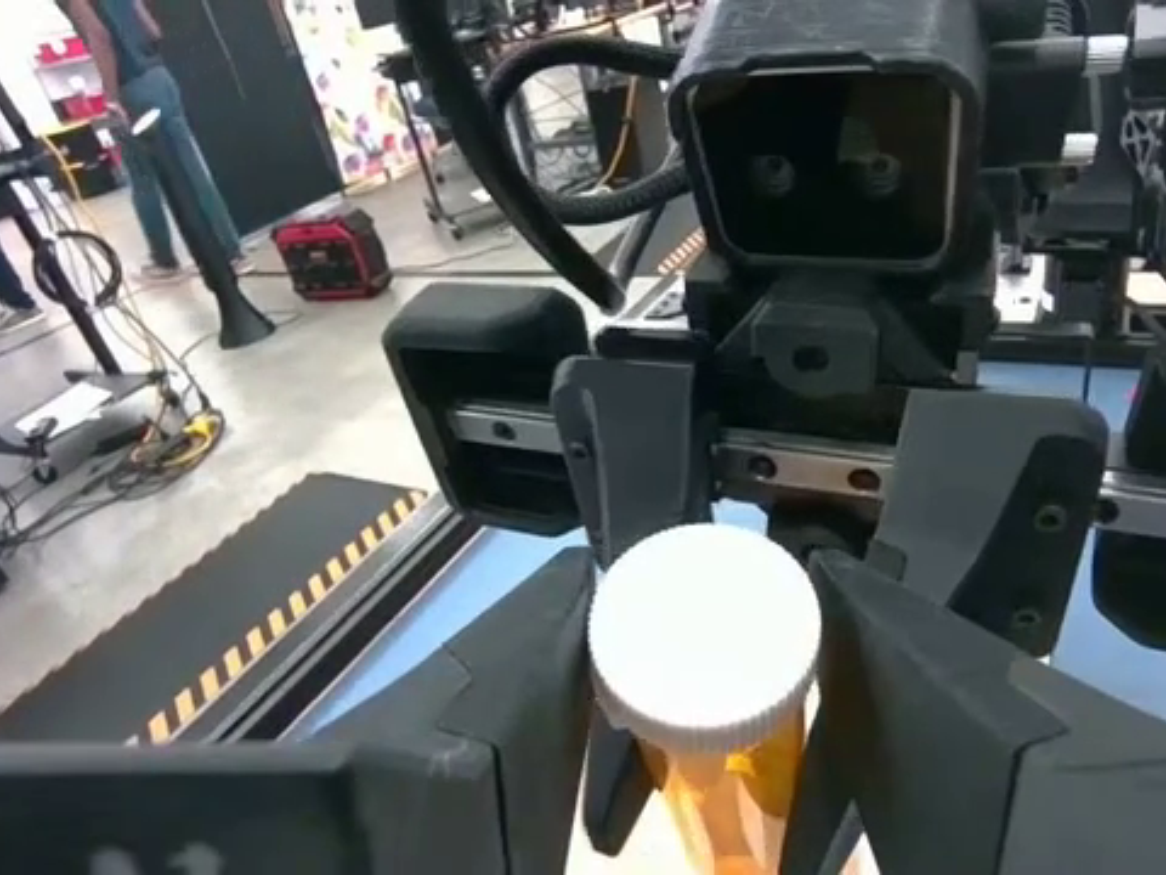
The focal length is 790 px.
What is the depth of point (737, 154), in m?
0.137
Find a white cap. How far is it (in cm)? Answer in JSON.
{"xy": [700, 638], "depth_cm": 8.5}
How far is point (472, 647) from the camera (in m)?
0.075
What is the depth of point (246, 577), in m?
2.000
